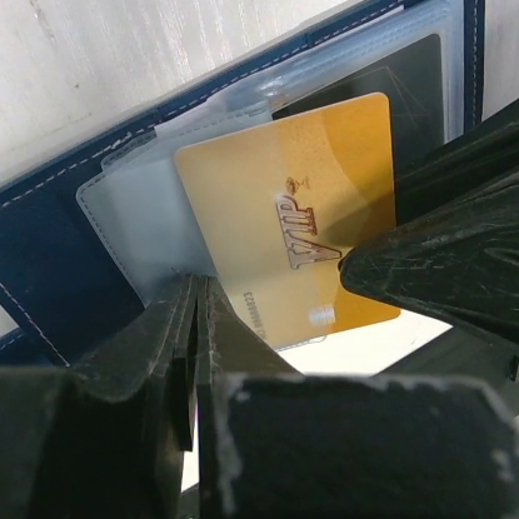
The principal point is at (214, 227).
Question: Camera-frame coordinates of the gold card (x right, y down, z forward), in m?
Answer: [0.020, -0.009, 0.131]

